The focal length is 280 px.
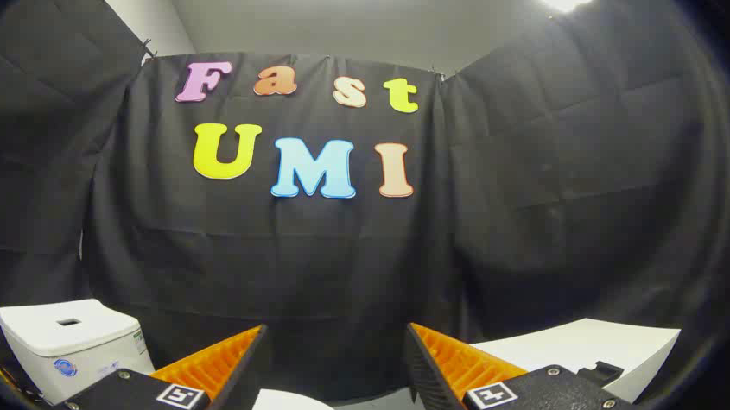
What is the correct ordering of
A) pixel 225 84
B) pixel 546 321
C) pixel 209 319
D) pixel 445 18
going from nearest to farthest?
pixel 546 321 < pixel 209 319 < pixel 225 84 < pixel 445 18

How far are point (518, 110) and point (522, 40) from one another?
0.512 metres

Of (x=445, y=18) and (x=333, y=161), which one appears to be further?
(x=445, y=18)

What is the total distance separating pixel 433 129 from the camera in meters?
1.512

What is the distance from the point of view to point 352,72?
156.7cm

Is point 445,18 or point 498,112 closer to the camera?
point 498,112

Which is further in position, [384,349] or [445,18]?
[445,18]

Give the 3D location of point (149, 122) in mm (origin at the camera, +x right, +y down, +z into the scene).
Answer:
(-1101, -504, 1086)

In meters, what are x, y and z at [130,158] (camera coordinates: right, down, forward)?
(-1.117, -0.268, 0.999)

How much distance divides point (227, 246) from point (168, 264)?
0.946 feet

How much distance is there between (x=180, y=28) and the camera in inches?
82.63

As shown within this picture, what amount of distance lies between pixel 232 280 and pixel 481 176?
1197mm

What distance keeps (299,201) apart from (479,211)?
0.790 m

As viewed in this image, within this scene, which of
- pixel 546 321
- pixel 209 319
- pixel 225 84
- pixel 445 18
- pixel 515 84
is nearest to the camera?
pixel 546 321

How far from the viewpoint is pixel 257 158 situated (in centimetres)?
122.0

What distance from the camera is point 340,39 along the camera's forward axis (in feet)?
8.316

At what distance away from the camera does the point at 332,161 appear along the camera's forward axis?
4.296 ft

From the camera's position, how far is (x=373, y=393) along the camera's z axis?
3.558 feet

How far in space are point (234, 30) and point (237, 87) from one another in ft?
6.675

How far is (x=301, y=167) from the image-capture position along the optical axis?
4.124 feet

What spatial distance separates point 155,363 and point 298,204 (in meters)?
1.100

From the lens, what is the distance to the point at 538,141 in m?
0.978

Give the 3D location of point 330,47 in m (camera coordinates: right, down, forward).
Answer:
(-0.347, -1.997, 2.661)
